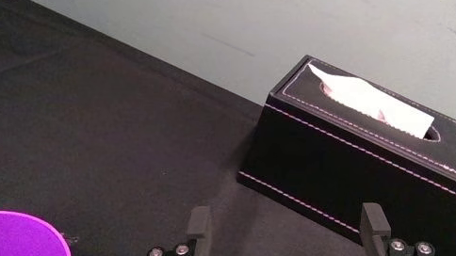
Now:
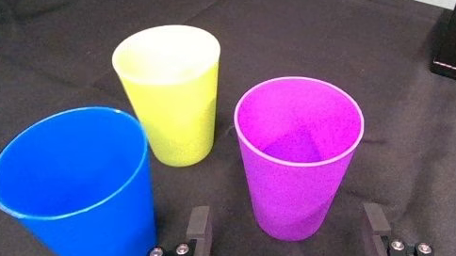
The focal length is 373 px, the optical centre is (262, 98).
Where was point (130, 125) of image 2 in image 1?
out of view
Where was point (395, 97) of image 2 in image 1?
[190, 211]
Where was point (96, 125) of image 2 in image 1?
out of view
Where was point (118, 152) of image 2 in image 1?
out of view
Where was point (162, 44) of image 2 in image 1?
out of view
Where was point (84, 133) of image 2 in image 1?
out of view
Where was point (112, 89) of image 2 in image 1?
out of view
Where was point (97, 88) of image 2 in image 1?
out of view
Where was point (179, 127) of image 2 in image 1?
out of view
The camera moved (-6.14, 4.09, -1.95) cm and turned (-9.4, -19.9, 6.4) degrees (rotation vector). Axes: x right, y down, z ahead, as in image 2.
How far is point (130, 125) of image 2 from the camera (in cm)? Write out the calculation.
Match in image 1: out of view, so can't triangulate
Estimated depth ≈ 18.3 cm
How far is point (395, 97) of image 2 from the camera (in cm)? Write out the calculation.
Match in image 1: (190, 211)
Lens distortion: small
Corrected for the turn = (190, 211) rotated by (9.4, 19.9, -6.4) degrees = (330, 146)
Disparity in x = 330 − 395 = -65 px
Pixels from centre = 330 − 262 = 68 px
Depth = (focal length × move right − pixels from centre × move ahead) ÷ disparity = (373 × (-6.14) − 68 × (-1.95)) ÷ (-65) = (-2290.22 − (-132.6)) ÷ (-65) = -2157.62 ÷ (-65) = 33.2 cm
